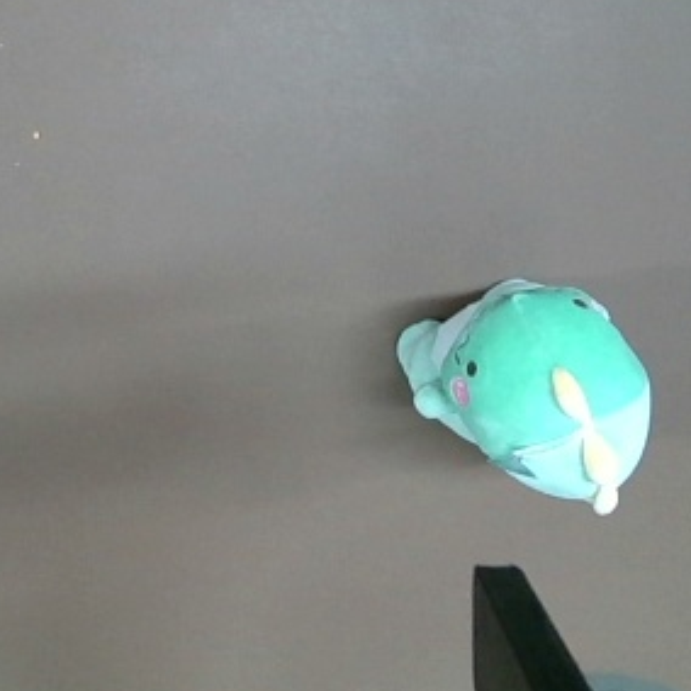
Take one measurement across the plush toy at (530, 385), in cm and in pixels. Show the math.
True size ≈ 10.0 cm
Opposite edges: (487, 454), (589, 294)
Size in the image = √((589 − 487)² + (454 − 294)²) = 190 px
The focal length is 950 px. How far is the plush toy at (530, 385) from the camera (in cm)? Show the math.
Depth = focal length × true size ÷ size in the image = 950 × 10.0 ÷ 190 = 50.0 cm
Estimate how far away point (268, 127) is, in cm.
62.7
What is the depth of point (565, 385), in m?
0.46
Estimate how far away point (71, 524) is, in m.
0.66
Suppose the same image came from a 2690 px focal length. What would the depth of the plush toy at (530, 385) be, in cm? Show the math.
Depth = focal length × true size ÷ size in the image = 2690 × 10.0 ÷ 190 = 141.6 cm
